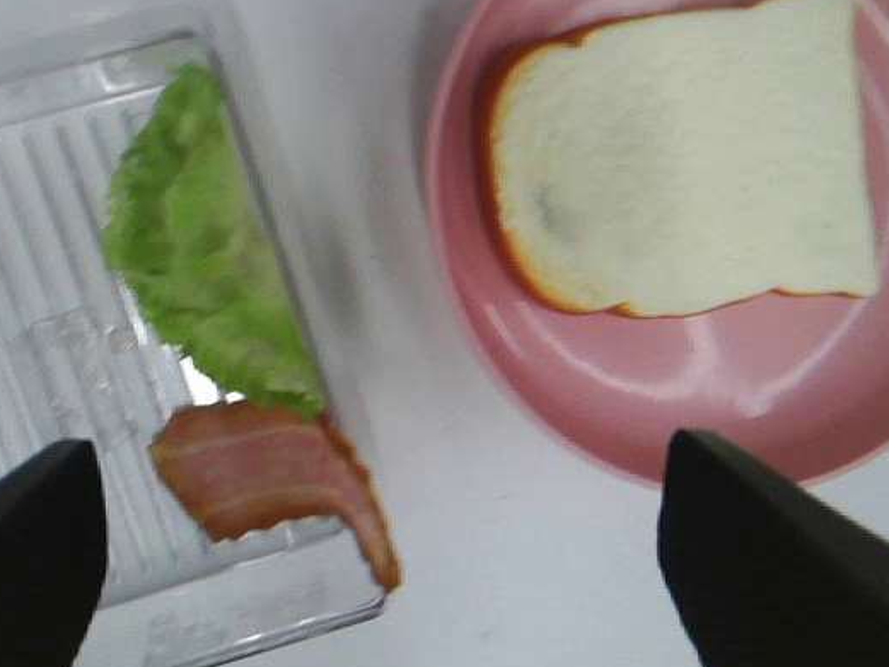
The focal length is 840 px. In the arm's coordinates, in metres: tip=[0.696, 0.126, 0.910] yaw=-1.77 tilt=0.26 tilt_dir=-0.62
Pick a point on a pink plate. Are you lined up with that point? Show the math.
Pink plate: pixel (811, 379)
Where the gripper would land: (316, 294)
Gap right in the image ≈ 0.183 m
Gap up in the image ≈ -0.029 m
Image right, in the arm's axes = (cos(yaw), sin(yaw)) = (cos(-1.77), sin(-1.77)) = (-0.198, -0.980)
Image up, in the arm's axes = (-sin(yaw), cos(yaw)) = (0.980, -0.198)
Move = gap right × image right + gap up × image up = 0.183 × (-0.198, -0.980) + (-0.029) × (0.980, -0.198) = (-0.065, -0.174) m
New position = tip + move = (0.696, 0.126) + (-0.065, -0.174) = (0.631, -0.048) m
Length of the move = √((-0.065)² + (-0.174)²) = 0.186 m
Lined up (within 0.02 m)? 0.186 ≥ 0.02, so no
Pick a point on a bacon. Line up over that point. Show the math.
Bacon: pixel (244, 464)
Where the gripper would land: (316, 294)
Gap right in the image ≈ -0.024 m
Gap up in the image ≈ -0.059 m
Image right, in the arm's axes = (cos(yaw), sin(yaw)) = (cos(-1.77), sin(-1.77)) = (-0.198, -0.980)
Image up, in the arm's axes = (-sin(yaw), cos(yaw)) = (0.980, -0.198)
Move = gap right × image right + gap up × image up = -0.024 × (-0.198, -0.980) + (-0.059) × (0.980, -0.198) = (-0.053, 0.035) m
New position = tip + move = (0.696, 0.126) + (-0.053, 0.035) = (0.643, 0.161) m
Length of the move = √((-0.053)² + 0.035²) = 0.064 m
Already lined up (within 0.02 m)? 0.064 ≥ 0.02, so no
